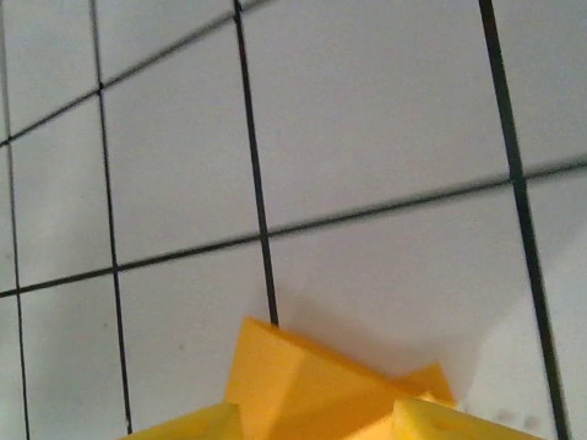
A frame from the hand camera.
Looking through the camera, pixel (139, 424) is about 238 mm away.
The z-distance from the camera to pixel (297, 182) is 195 mm.
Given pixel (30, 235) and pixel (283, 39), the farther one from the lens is pixel (30, 235).
